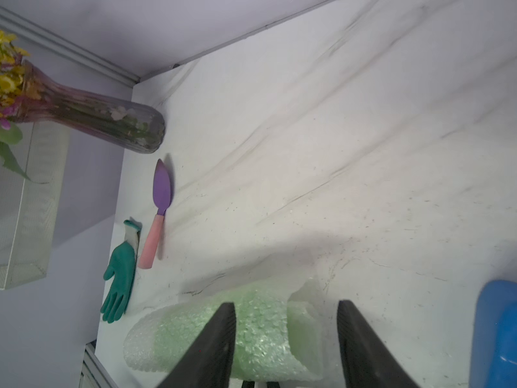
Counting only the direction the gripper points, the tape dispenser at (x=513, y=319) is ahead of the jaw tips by 34 millimetres.
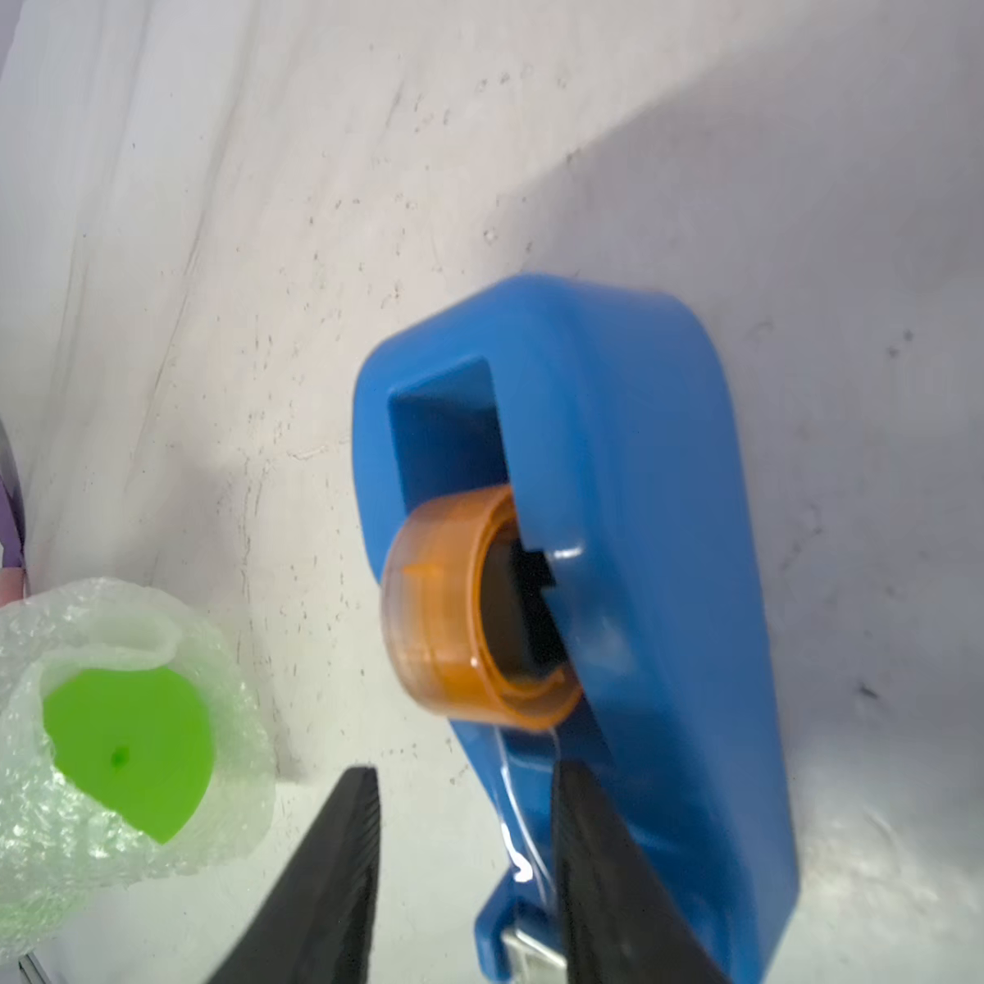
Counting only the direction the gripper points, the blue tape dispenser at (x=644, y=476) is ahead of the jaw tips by 9 millimetres.
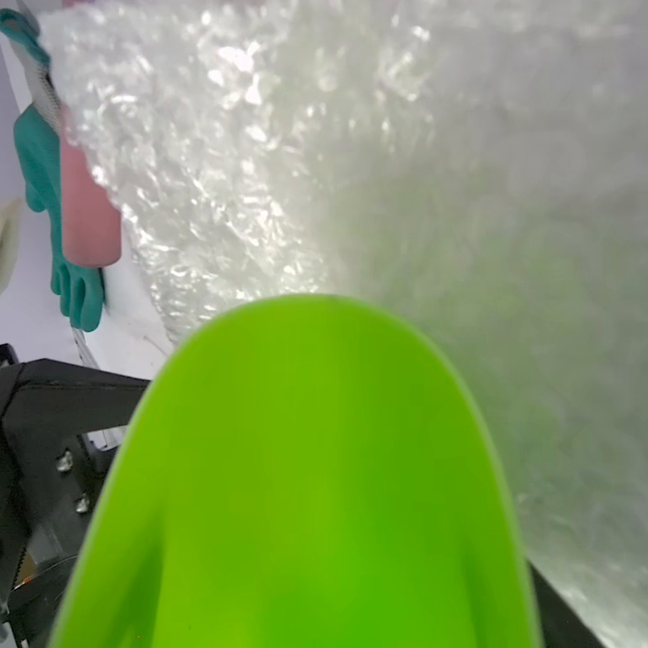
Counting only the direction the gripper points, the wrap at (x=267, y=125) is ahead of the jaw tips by 44 millimetres.
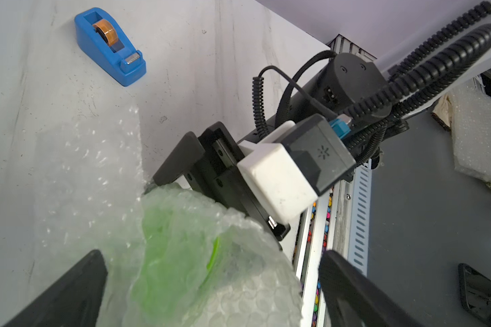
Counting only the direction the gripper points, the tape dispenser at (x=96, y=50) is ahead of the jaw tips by 310 millimetres.
